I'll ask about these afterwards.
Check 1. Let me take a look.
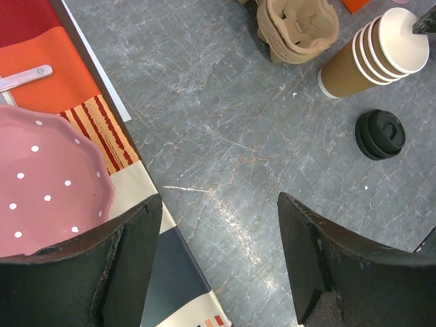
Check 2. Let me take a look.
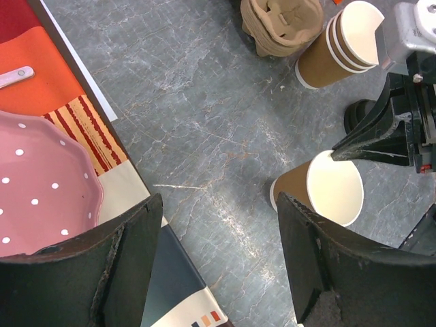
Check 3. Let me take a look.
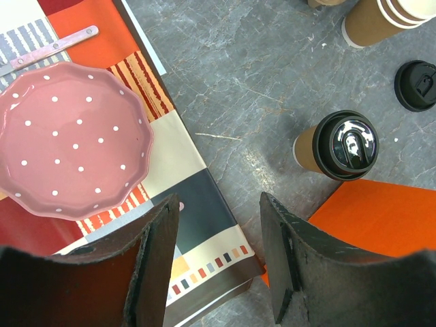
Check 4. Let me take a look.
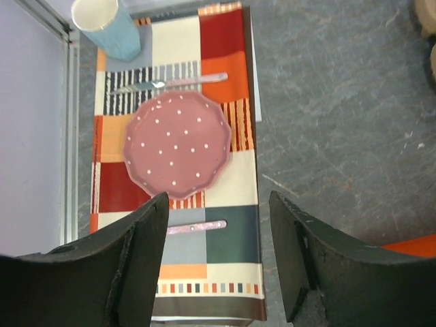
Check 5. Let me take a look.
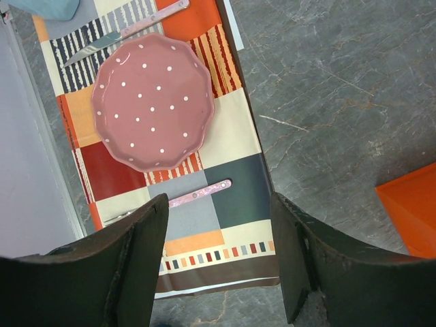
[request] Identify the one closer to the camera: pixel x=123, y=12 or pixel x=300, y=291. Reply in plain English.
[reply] In the comparison between pixel x=123, y=12 and pixel x=300, y=291, the closer to the camera is pixel x=300, y=291.
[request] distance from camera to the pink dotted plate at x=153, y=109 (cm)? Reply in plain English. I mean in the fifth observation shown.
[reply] Relative to the camera, the pink dotted plate at x=153, y=109 sits at a depth of 39.7 cm.
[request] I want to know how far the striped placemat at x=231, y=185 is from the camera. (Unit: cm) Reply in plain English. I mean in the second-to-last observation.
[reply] The striped placemat at x=231, y=185 has a depth from the camera of 45.5 cm.
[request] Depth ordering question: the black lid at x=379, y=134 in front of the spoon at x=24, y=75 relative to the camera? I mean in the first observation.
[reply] No
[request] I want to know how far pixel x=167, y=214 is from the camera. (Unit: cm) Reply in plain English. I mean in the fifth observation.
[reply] The z-distance from the camera to pixel x=167, y=214 is 14.8 cm.
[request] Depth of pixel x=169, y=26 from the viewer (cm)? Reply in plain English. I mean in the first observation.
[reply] Pixel x=169, y=26 lies at roughly 37.4 cm from the camera.
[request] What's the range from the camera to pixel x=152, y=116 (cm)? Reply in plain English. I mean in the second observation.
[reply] Pixel x=152, y=116 sits 35.2 cm from the camera.
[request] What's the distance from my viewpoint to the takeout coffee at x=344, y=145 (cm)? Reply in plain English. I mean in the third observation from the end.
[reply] Looking through the camera, the takeout coffee at x=344, y=145 is about 31.7 cm away.
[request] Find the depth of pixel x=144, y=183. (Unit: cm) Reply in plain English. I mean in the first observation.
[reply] The picture puts pixel x=144, y=183 at a depth of 32.8 cm.
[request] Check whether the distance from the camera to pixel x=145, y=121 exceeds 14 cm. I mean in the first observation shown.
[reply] Yes
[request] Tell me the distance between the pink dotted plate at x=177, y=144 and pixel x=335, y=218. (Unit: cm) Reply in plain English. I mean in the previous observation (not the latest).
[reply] The vector from the pink dotted plate at x=177, y=144 to pixel x=335, y=218 has a length of 29.2 cm.
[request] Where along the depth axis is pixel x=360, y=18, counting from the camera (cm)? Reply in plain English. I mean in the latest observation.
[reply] The range from the camera to pixel x=360, y=18 is 32.9 cm.
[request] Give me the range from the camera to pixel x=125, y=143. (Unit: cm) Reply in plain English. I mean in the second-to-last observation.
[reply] Pixel x=125, y=143 appears at a camera distance of 47.6 cm.
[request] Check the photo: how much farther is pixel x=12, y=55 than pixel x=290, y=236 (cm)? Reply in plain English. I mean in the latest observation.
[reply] Taking pixel x=290, y=236 as the reference, pixel x=12, y=55 is farther away by 40.8 cm.
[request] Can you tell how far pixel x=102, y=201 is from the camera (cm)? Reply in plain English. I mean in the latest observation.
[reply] Pixel x=102, y=201 appears at a camera distance of 43.7 cm.
